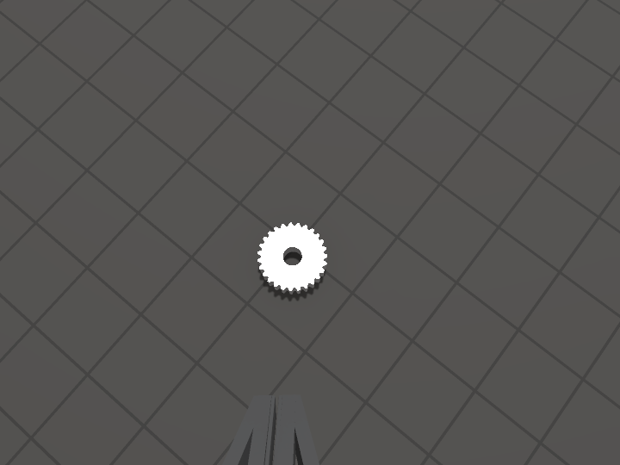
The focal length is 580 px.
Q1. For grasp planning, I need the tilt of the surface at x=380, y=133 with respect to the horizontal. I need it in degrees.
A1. 0

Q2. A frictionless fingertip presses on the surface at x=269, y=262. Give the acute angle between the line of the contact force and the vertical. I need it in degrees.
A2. 0

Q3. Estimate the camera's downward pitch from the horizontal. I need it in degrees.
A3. 75

